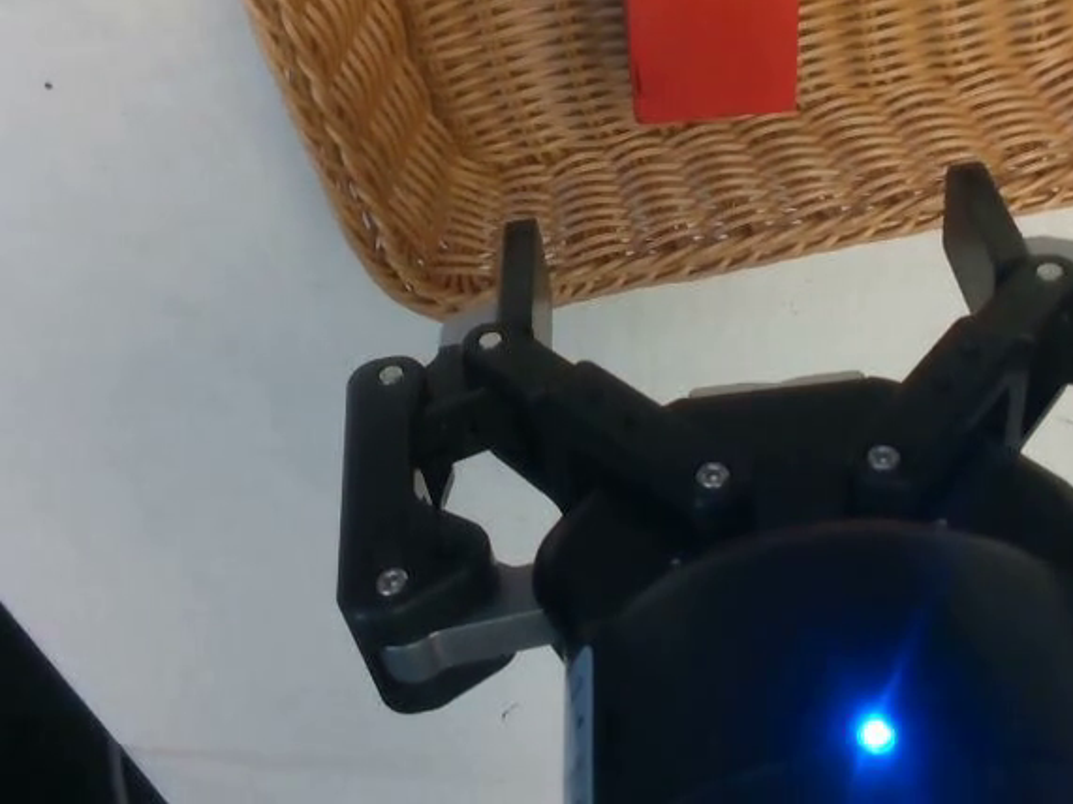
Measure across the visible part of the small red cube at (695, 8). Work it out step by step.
Real span ≈ 4.9 cm
Endpoints: (627, 13), (798, 1)
Span in pixels = sqrt((798 - 627)^2 + (13 - 1)^2) = 171 px
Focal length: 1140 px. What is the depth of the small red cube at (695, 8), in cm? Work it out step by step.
Depth = focal length * real span / span in pixels = 1140 * 4.9 / 171 = 32.7 cm
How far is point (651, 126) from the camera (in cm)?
41.0
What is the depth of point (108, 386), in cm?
49.1
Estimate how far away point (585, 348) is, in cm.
48.4
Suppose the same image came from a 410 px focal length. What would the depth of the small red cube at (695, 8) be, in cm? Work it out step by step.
Depth = focal length * real span / span in pixels = 410 * 4.9 / 171 = 11.7 cm
